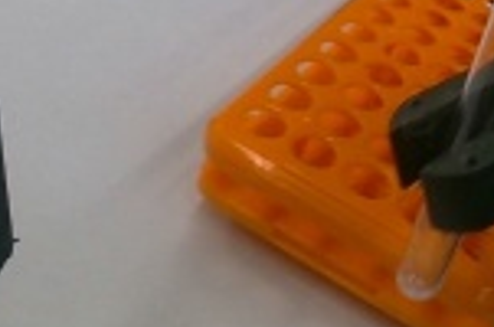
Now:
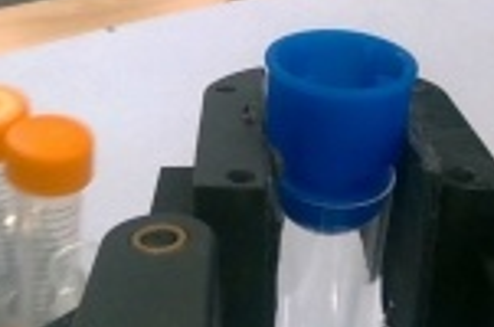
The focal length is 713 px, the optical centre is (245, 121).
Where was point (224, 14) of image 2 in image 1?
out of view
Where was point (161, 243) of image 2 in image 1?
on the gripper
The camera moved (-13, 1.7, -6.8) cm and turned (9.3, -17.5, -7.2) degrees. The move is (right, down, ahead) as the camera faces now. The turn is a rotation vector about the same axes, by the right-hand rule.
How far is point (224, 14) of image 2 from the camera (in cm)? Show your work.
Same point in image 1: out of view, so can't triangulate
Depth: about 53.4 cm
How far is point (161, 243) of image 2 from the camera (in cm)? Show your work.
Same point in image 1: it moves with the camera, so can't triangulate
Depth: about 7.5 cm
